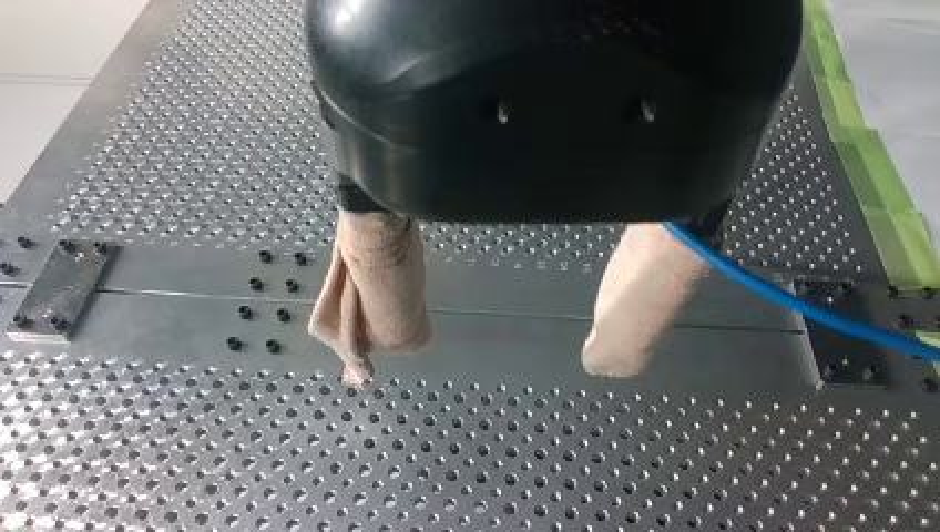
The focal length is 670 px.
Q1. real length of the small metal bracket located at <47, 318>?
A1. close to 97 mm

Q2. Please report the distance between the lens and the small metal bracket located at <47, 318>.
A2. Close to 532 mm.

